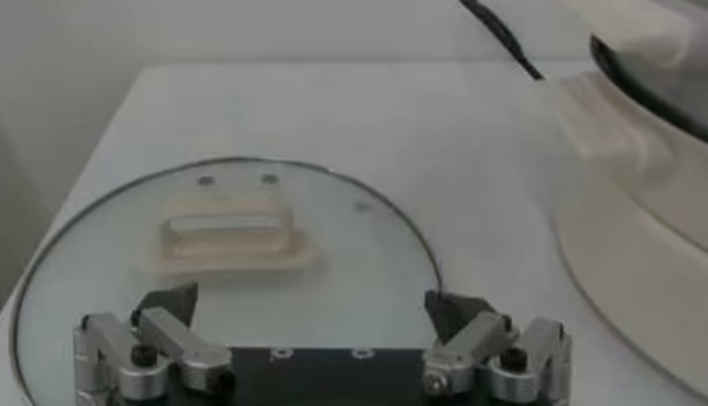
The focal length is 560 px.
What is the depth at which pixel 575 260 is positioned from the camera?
402mm

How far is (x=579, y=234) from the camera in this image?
401 millimetres

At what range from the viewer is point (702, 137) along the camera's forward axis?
0.934 ft

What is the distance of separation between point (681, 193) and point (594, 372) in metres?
0.116

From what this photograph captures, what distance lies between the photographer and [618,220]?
35.2cm

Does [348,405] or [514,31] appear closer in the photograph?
[348,405]

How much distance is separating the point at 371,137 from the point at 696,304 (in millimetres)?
295

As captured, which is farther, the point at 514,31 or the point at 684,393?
the point at 514,31

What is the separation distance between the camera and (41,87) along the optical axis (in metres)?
0.632

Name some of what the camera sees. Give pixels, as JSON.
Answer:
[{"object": "glass lid", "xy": [314, 316]}]

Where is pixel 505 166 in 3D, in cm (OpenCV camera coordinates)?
(13.1, -3.3, 51.4)

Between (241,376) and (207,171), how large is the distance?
333 mm

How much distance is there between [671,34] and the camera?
0.859 feet

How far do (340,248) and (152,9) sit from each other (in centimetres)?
37.7

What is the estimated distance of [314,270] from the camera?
394 mm

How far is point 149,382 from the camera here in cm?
14.1

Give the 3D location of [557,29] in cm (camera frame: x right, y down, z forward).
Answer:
(23.4, -20.3, 67.4)

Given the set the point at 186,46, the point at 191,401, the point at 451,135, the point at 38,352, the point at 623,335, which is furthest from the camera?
the point at 186,46
